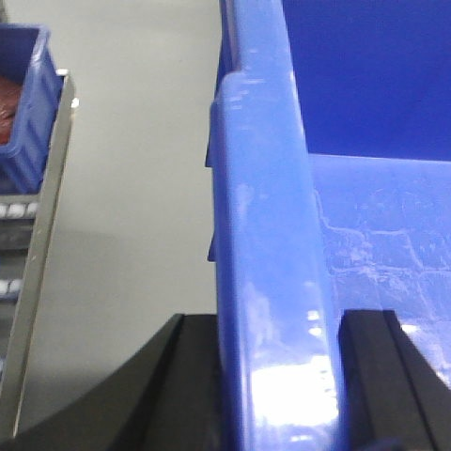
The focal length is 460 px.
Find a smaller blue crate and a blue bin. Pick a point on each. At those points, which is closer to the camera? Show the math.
Smaller blue crate: pixel (32, 122), depth ≈ 96.0 cm
Blue bin: pixel (267, 282), depth ≈ 9.5 cm
Depths: 9.5 < 96.0
Closer: blue bin
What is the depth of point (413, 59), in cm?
26.3
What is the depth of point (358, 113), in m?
0.28
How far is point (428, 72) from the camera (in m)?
0.27
